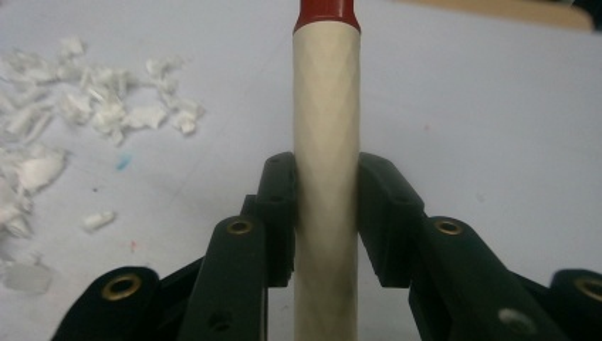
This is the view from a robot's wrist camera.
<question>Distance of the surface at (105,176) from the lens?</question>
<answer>roughly 19.3 centimetres</answer>
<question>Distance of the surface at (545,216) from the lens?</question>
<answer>roughly 17.8 centimetres</answer>
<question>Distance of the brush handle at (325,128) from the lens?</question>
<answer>roughly 9.6 centimetres</answer>
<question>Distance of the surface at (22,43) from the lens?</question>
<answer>roughly 27.1 centimetres</answer>
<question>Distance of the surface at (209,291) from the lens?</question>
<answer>roughly 5.6 centimetres</answer>
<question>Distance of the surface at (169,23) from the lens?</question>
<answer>roughly 28.9 centimetres</answer>
